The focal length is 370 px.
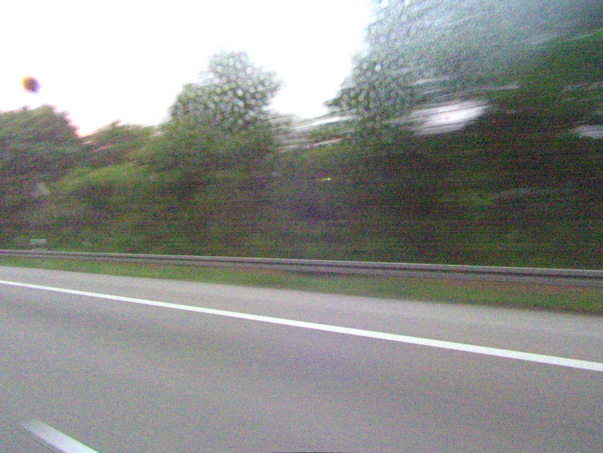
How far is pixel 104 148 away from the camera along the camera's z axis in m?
31.6

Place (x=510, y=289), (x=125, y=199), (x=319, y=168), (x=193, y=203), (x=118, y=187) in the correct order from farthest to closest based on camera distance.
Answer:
(x=118, y=187) > (x=125, y=199) > (x=193, y=203) > (x=319, y=168) > (x=510, y=289)

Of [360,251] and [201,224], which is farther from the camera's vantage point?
[201,224]

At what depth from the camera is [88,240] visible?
23978 millimetres

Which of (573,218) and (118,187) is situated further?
(118,187)

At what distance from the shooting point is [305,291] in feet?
31.7

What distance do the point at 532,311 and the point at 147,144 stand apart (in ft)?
58.6

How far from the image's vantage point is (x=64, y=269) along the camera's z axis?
16.9 meters

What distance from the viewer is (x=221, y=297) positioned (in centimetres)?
901

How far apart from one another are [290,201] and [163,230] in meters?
8.03

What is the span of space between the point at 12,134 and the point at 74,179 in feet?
25.4

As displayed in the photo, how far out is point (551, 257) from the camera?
10899 millimetres

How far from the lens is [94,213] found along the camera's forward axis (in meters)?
23.8

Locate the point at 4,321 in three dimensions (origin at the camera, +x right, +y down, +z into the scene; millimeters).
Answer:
(-5434, 1667, 6883)

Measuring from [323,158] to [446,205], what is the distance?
5.25m

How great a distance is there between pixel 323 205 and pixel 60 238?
2066 cm

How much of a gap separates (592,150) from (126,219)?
2060 cm

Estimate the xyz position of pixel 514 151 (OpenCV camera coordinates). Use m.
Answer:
(6.73, -2.27, 11.56)

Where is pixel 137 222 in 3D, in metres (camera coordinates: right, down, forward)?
(-9.32, -0.18, 21.31)

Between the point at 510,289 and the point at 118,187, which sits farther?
the point at 118,187

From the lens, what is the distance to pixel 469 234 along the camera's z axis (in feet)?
38.2

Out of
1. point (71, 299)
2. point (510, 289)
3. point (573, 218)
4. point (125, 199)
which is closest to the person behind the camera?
point (71, 299)

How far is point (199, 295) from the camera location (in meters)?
9.28
